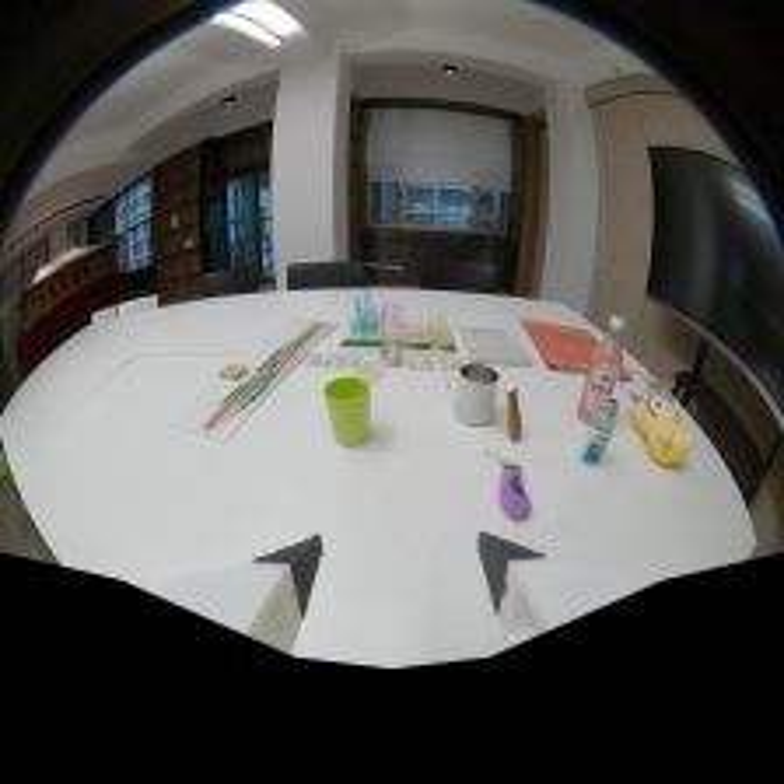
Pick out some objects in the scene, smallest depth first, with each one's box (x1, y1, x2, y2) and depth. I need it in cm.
1. purple eggplant toy: [483, 452, 532, 522]; 34.5 cm
2. small blue bottle: [581, 399, 620, 466]; 38.9 cm
3. green plastic cup: [326, 378, 371, 448]; 42.5 cm
4. pink drink bottle: [578, 315, 626, 424]; 44.9 cm
5. metal mug: [448, 364, 500, 427]; 48.6 cm
6. wooden block: [220, 364, 248, 382]; 64.7 cm
7. white paper sheet: [458, 326, 532, 368]; 79.4 cm
8. red folder: [522, 318, 598, 371]; 81.0 cm
9. black chair: [287, 262, 368, 290]; 170.8 cm
10. black chair: [420, 262, 497, 294]; 174.0 cm
11. black chair: [203, 266, 262, 298]; 179.3 cm

